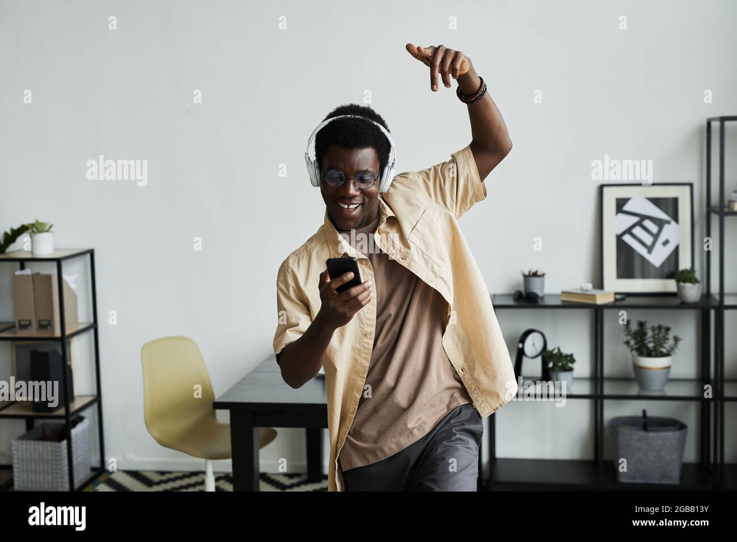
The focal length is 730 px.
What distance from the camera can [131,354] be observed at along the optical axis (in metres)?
3.66

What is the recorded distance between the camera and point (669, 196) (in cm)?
328

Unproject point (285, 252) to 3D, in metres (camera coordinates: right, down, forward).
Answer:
(-0.40, -0.09, 3.52)

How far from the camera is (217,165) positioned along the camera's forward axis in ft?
11.5

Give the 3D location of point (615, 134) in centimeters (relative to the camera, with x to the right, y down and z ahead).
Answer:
(111, -62, 329)

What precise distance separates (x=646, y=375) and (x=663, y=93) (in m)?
1.25

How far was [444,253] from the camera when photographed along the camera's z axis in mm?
1392

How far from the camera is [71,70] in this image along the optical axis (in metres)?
3.55

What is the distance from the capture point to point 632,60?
3260 millimetres

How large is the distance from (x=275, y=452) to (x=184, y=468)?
475 mm

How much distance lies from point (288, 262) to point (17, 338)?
8.06 feet

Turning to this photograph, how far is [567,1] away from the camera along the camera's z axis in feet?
10.7

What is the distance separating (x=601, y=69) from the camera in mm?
3275

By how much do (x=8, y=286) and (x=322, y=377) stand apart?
6.13 ft

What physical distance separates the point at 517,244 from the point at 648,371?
2.61 feet

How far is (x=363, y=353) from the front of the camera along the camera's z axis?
4.46 feet

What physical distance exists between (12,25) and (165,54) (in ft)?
2.57

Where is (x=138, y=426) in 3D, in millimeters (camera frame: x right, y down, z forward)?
(-1158, 784, 3691)
